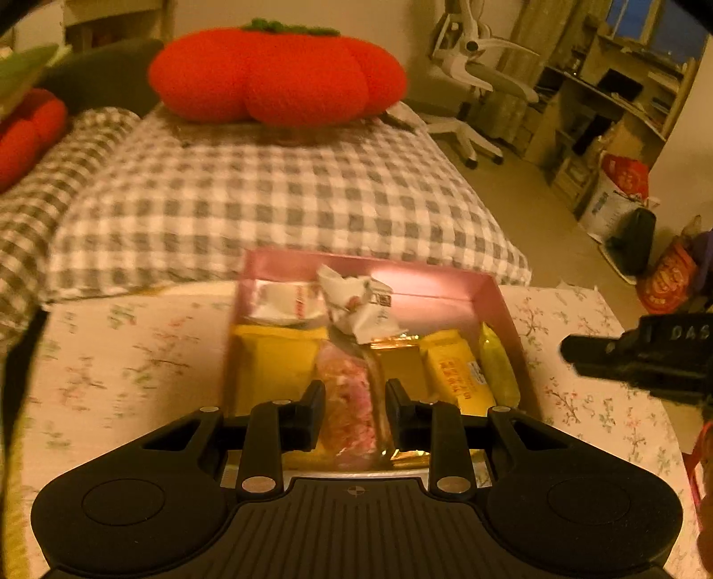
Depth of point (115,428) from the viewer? ~19.8 cm
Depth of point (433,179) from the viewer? ~39.1 cm
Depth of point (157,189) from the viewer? ~27.1 cm
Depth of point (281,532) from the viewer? ~4.7 cm
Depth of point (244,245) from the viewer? ~29.7 cm
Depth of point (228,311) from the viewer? ~29.2 cm
